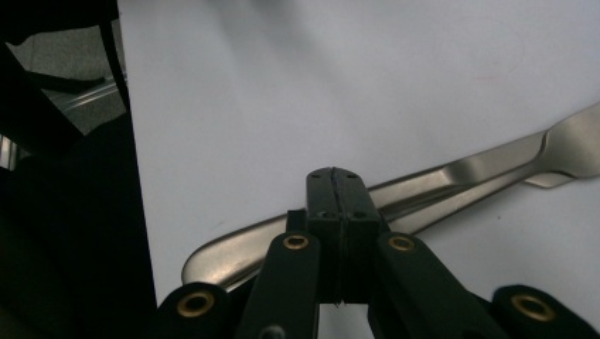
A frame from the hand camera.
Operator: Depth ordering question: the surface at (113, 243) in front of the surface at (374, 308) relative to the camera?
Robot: no
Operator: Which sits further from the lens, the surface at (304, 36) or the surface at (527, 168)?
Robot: the surface at (304, 36)
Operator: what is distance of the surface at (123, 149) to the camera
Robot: 22.3 cm
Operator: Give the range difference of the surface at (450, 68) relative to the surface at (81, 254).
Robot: -5.2 cm
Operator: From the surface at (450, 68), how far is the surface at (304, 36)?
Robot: 7.5 cm
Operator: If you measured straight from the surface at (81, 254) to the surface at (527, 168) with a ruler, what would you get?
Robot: 24.0 cm
